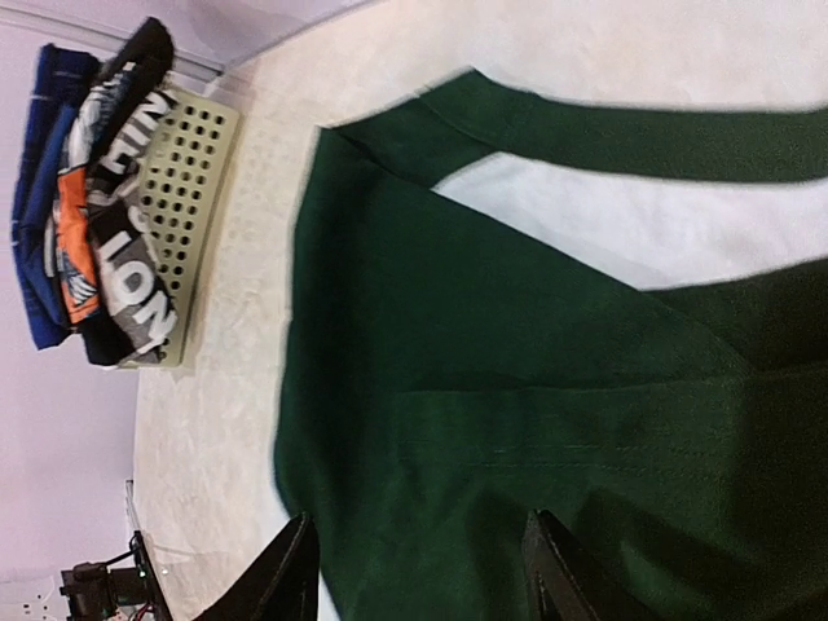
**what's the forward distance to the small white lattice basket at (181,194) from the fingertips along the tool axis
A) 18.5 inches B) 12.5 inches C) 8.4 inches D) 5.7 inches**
B

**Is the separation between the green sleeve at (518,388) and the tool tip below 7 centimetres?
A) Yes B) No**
A

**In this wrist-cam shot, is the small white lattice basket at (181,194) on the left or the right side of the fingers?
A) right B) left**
B

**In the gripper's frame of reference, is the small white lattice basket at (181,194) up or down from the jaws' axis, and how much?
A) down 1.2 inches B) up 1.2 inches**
B

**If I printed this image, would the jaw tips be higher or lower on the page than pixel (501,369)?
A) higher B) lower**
B

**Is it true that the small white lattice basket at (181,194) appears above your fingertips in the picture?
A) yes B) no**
A

